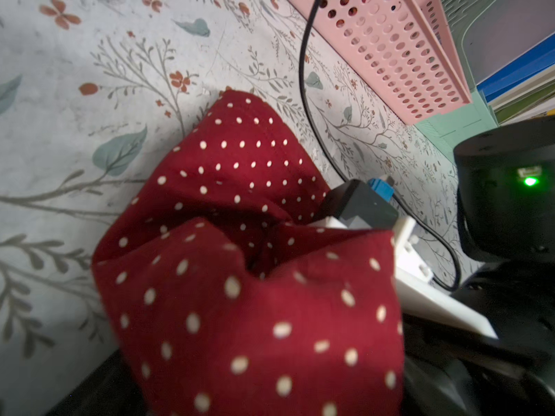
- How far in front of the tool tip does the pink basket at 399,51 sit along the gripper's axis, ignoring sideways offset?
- 26.1 cm
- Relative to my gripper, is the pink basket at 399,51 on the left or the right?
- Right
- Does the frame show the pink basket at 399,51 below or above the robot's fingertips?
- Above
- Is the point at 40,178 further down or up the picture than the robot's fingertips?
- Up
